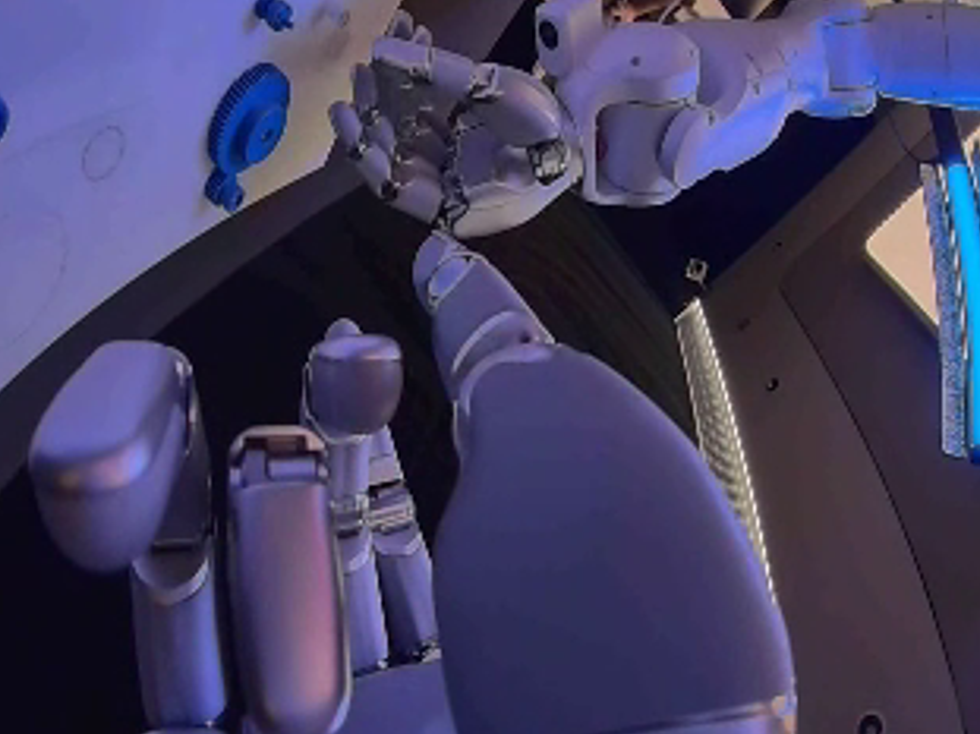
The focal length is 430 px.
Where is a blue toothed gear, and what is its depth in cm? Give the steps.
Pixel: (250, 114)
Endpoints: (212, 197), (277, 68)
Span in pixels = √((277 − 212)² + (197 − 68)²) = 144 px
Real span ≈ 7.7 cm
Depth = focal length × real span / span in pixels = 430 × 7.7 / 144 = 23.0 cm
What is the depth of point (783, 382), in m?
1.98
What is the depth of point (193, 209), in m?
0.23
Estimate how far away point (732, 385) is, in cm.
233.0
